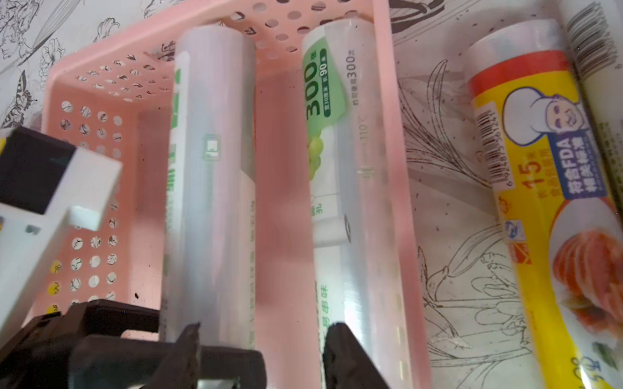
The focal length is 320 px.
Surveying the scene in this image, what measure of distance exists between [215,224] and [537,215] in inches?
5.51

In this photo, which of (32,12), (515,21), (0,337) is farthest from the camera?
(32,12)

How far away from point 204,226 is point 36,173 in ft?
0.23

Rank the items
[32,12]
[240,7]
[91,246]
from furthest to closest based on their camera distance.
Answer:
[32,12] > [91,246] > [240,7]

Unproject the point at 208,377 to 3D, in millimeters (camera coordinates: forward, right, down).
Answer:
(117, -39, 62)

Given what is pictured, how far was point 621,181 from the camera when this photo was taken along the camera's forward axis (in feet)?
0.51

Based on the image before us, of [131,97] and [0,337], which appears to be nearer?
[0,337]

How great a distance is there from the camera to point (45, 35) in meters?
0.36

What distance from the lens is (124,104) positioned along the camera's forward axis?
0.27 meters

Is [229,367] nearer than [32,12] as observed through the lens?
Yes

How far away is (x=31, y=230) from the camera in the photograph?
10.7 cm

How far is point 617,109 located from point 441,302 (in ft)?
0.38

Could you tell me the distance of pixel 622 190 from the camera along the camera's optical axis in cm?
15.5

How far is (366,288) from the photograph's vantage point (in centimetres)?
16.9

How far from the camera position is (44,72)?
353 mm

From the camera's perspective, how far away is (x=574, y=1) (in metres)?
0.16

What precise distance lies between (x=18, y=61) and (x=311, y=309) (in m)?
0.51

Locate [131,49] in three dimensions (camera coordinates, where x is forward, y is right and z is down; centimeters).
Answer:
(19.3, -12.4, -9.3)

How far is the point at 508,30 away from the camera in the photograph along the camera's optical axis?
160 millimetres

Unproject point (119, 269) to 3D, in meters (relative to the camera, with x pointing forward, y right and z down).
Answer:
(0.268, -0.174, 0.063)

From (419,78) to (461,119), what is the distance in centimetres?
3.4

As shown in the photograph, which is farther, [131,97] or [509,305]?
[131,97]

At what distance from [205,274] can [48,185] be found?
0.232ft
